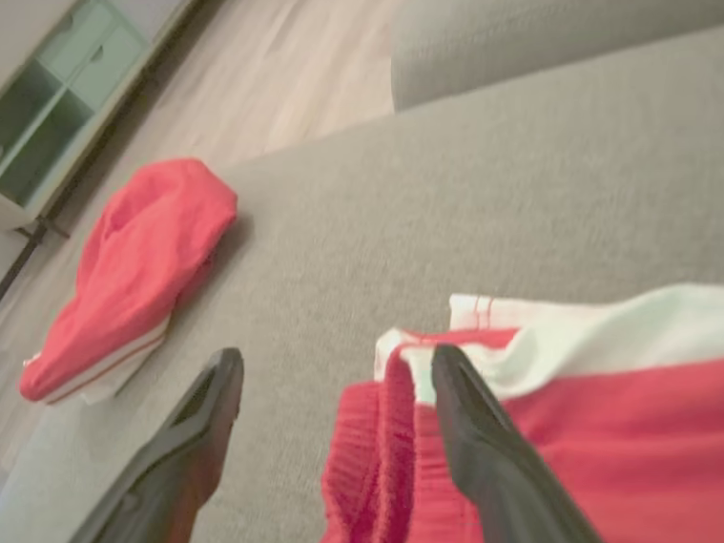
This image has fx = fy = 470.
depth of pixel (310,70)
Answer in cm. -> Approx. 153 cm
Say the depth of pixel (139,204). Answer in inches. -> Approx. 16 in
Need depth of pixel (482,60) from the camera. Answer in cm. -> Approx. 46 cm
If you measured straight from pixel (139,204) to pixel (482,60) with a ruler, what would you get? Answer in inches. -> Approx. 13 in
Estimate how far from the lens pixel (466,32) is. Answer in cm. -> Approx. 47 cm
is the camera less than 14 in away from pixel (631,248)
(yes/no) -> Yes
